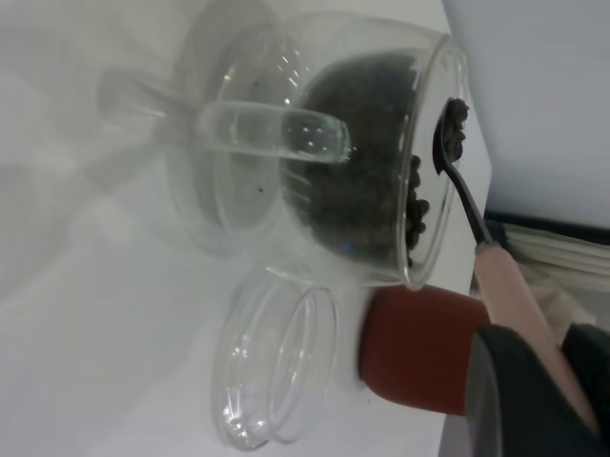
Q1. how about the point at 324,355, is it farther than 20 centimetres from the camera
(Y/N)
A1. Y

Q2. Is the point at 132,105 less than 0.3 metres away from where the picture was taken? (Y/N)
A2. Y

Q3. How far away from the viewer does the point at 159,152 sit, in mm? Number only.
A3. 197

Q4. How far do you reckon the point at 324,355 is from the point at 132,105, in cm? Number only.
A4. 23.4

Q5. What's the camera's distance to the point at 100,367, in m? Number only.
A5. 0.189

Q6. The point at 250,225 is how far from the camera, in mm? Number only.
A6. 260

